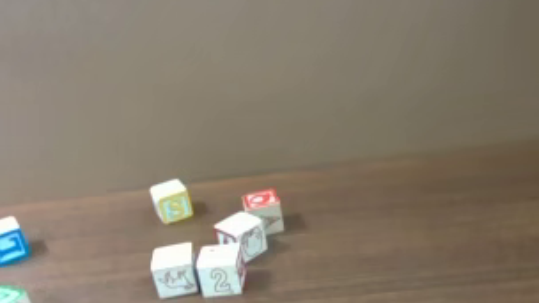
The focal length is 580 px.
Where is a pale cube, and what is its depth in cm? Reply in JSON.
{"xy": [174, 257], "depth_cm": 44.4}
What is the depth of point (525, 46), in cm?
60.9
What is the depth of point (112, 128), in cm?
61.6
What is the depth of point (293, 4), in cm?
57.5
